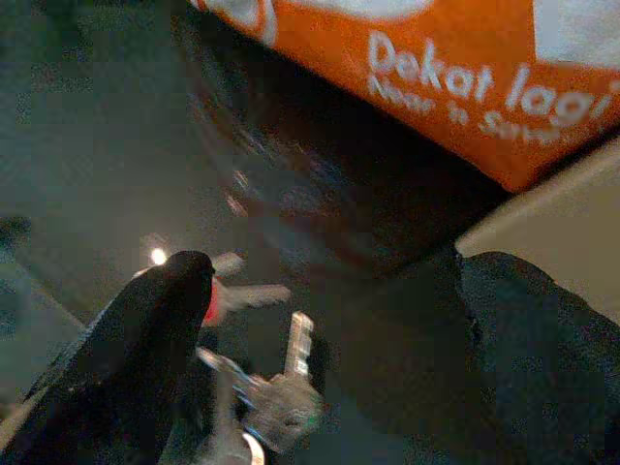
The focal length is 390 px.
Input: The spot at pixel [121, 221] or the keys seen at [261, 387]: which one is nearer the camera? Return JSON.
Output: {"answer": "keys seen at [261, 387]"}
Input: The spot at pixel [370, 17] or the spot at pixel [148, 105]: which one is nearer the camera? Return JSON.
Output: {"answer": "spot at pixel [370, 17]"}
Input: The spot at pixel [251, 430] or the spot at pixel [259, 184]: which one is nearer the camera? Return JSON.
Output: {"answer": "spot at pixel [251, 430]"}
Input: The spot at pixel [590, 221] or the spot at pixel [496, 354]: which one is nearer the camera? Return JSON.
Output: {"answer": "spot at pixel [496, 354]"}
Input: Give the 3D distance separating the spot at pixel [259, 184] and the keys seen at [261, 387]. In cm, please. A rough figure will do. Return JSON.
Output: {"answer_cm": 9}
